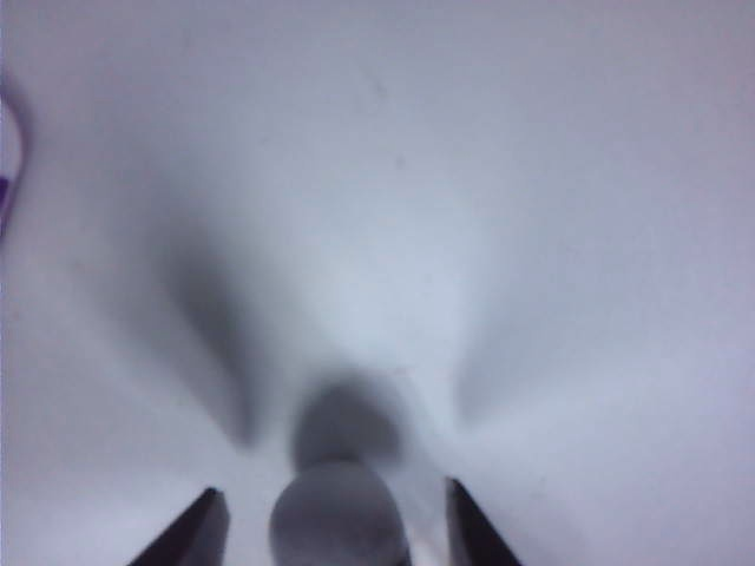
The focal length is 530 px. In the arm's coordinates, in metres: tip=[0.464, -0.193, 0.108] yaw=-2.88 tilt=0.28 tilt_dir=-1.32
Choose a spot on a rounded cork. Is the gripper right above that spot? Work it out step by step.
Rounded cork: at (335, 521)
Where the gripper would land: (336, 487)
Error right in the image ≈ 0.000 m
Error up in the image ≈ -0.004 m
Image right, in the arm's axes = (cos(yaw), sin(yaw)) = (cos(-2.88), sin(-2.88)) = (-0.966, -0.259)
Image up, in the arm's axes = (-sin(yaw), cos(yaw)) = (0.259, -0.966)
Move = error right · image right + error up · image up = 0.000 · (-0.966, -0.259) + (-0.004) · (0.259, -0.966) = (-0.001, 0.004) m
Goal = tip + move = (0.464, -0.193) + (-0.001, 0.004) = (0.463, -0.189) m
Distance to move = √((-0.001)² + 0.004²) = 0.004 m
Lined up (within 0.02 m)? 0.004 < 0.02, so yes
